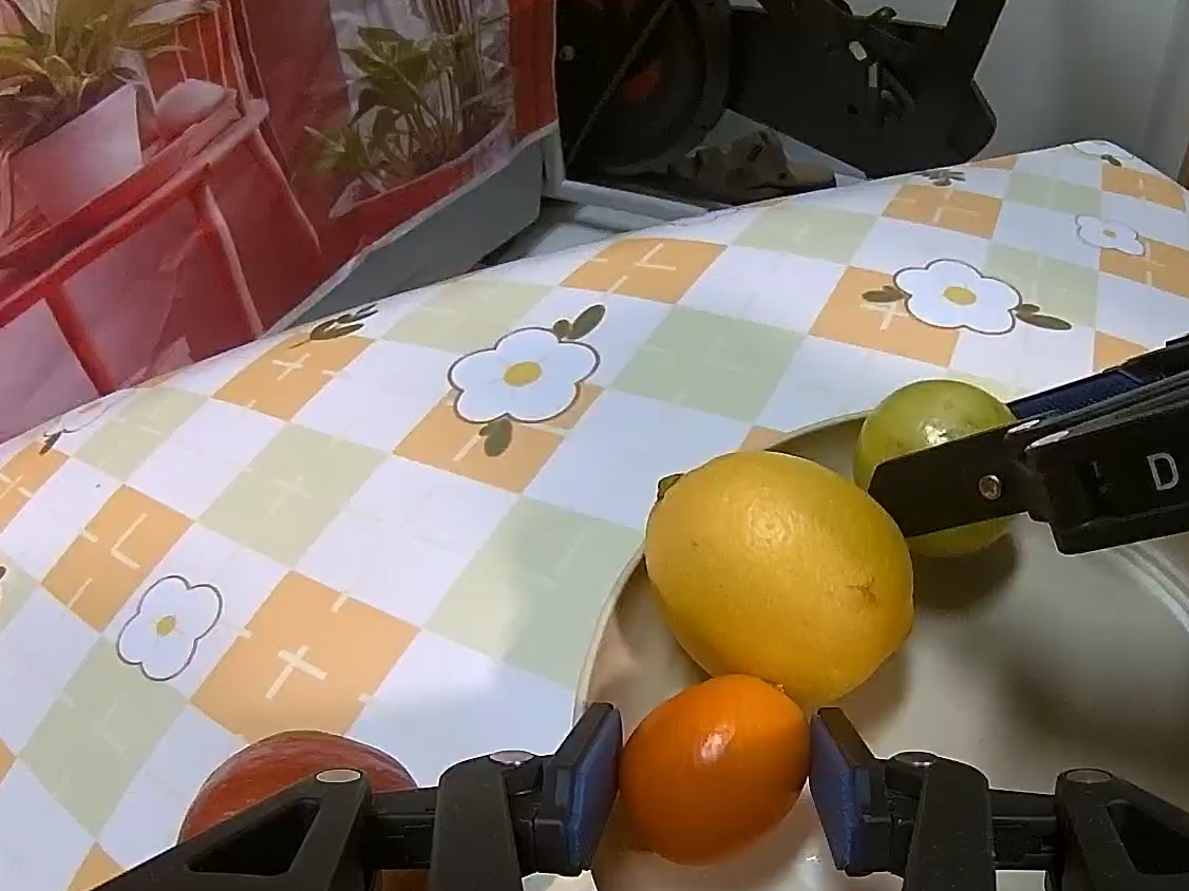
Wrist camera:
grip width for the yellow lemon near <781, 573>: 6.0 centimeters
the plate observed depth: 19.6 centimeters
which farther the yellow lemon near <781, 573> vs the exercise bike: the exercise bike
